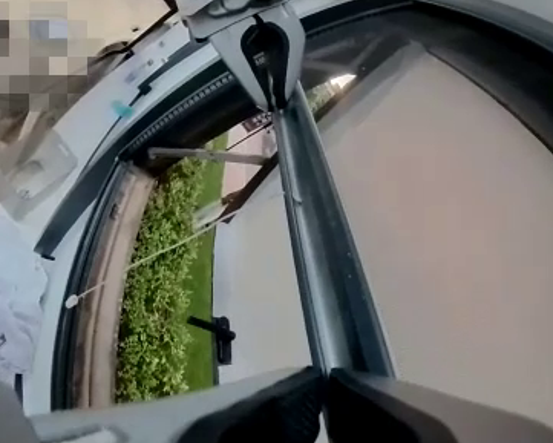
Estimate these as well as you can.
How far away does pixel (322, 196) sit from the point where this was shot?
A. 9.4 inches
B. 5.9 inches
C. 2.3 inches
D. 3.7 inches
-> B
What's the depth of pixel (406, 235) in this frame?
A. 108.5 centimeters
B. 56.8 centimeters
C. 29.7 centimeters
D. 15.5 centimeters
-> C
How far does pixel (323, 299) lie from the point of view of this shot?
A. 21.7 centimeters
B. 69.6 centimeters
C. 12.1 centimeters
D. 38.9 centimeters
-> C
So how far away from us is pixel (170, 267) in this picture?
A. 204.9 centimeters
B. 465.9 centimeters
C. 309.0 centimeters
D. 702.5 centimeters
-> B
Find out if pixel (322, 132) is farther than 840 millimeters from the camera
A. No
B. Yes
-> A
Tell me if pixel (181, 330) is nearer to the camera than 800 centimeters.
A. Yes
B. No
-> A
